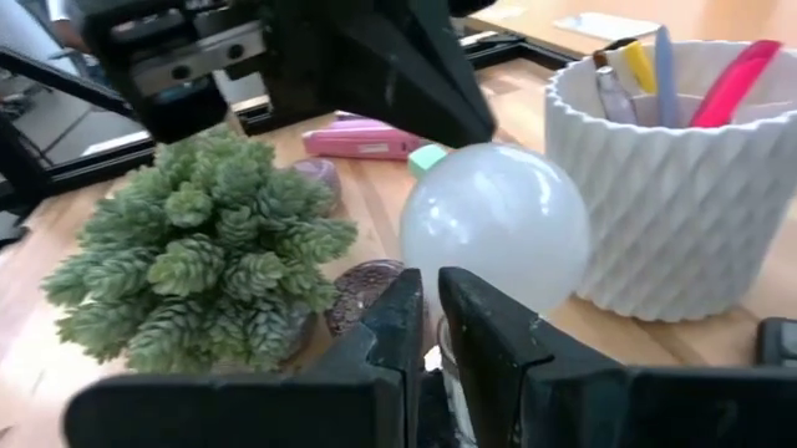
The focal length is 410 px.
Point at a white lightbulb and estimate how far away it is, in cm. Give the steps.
Location: (493, 215)
Edges: (401, 237), (587, 222)
Size in the image = sqrt((587 - 401)^2 + (237 - 222)^2) = 187 px
Real size: about 5.8 cm
Distance from the camera = focal length * real size / size in the image = 410 * 5.8 / 187 = 12.7 cm
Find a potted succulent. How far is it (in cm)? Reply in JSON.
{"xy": [192, 288], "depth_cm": 15.9}
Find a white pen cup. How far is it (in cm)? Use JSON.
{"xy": [688, 188], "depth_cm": 16.8}
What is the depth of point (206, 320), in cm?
17.6
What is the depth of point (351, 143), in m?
0.443
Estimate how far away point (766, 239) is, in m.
0.190
